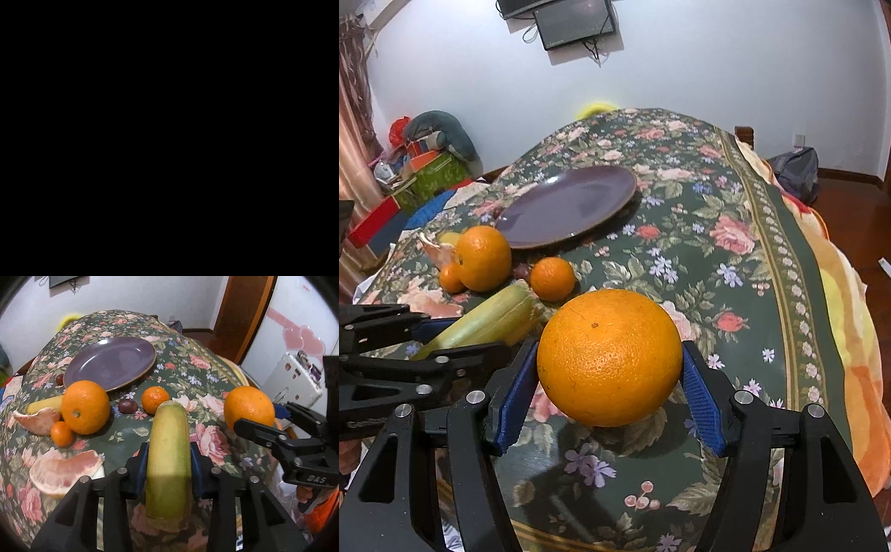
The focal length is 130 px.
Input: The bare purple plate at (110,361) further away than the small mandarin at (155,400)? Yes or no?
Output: yes
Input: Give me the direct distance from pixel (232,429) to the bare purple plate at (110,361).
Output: approximately 25.1 centimetres
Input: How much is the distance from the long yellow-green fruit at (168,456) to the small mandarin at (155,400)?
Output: approximately 8.4 centimetres
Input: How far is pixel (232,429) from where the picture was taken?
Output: approximately 12.4 centimetres
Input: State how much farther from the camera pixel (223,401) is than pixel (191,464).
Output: approximately 13.2 centimetres
